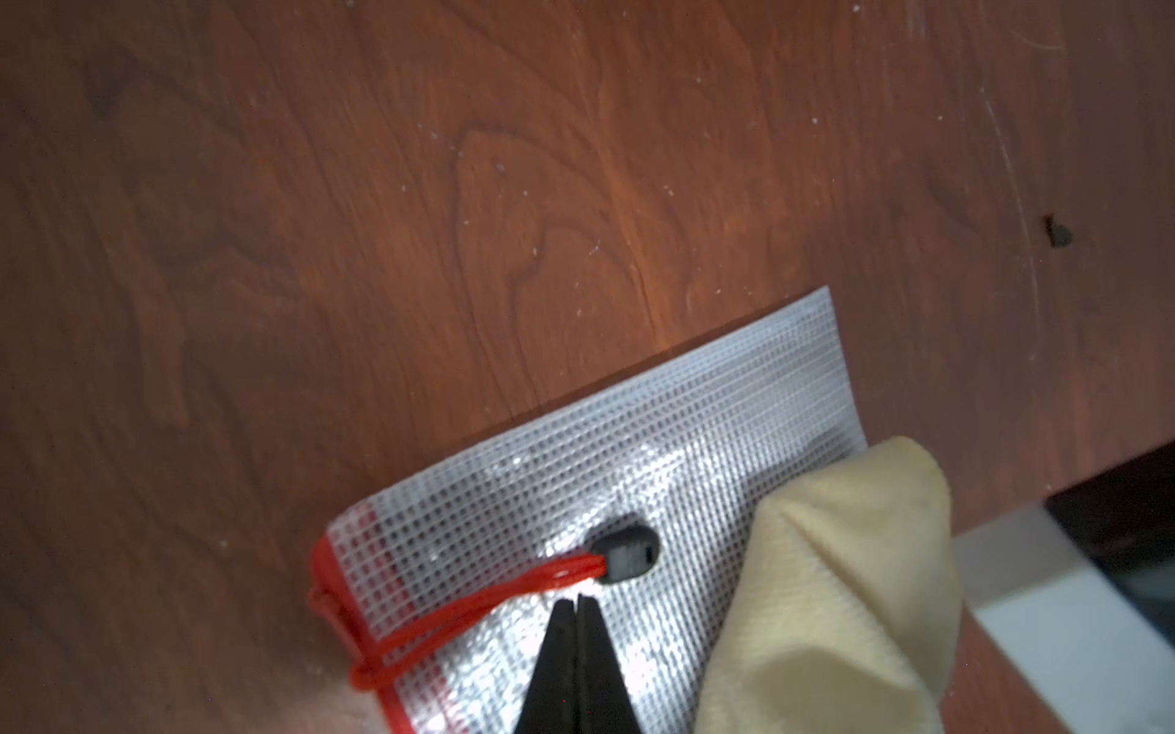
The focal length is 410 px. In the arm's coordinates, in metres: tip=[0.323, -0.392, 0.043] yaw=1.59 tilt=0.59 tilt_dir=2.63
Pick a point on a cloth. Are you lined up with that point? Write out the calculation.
Cloth: at (827, 602)
Where the gripper would land: (554, 560)
Gap right in the picture ≈ 0.074 m
Gap up in the picture ≈ -0.011 m
Picture right, in the arm's axes = (cos(yaw), sin(yaw)) = (cos(1.59), sin(1.59)) = (-0.019, 1.000)
Picture up, in the arm's axes = (-sin(yaw), cos(yaw)) = (-1.000, -0.019)
Move = gap right × picture right + gap up × picture up = 0.074 × (-0.019, 1.000) + (-0.011) × (-1.000, -0.019) = (0.010, 0.074) m
New position = tip + move = (0.323, -0.392) + (0.010, 0.074) = (0.333, -0.318) m
Distance to move = √(0.010² + 0.074²) = 0.075 m
Lined up (within 0.02 m)? 0.075 ≥ 0.02, so no
